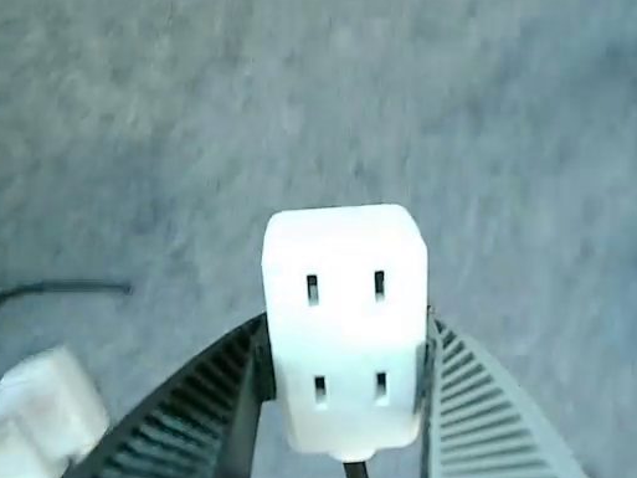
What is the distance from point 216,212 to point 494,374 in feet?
0.533

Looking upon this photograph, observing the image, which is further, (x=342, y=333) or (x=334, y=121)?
(x=334, y=121)

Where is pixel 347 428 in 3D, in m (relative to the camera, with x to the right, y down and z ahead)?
(0.007, 0.043, 0.127)

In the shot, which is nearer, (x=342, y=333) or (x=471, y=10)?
(x=342, y=333)

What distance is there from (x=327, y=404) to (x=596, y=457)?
178mm

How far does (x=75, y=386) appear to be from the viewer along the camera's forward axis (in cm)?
27.1

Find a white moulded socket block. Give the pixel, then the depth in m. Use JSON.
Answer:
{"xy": [344, 319], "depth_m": 0.115}

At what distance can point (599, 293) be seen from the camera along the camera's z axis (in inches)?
9.11

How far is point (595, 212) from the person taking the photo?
22.5cm

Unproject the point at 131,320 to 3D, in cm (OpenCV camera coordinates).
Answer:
(-8.7, 3.8, 26.0)

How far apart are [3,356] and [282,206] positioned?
16.0cm

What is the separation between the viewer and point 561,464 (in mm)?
83

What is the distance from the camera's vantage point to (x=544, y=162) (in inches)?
8.75

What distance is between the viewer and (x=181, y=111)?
9.28 inches

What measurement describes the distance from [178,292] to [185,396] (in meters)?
0.158

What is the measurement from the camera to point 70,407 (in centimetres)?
27.4

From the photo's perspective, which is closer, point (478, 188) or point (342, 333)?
point (342, 333)

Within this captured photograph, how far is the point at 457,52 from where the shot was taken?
21.8cm
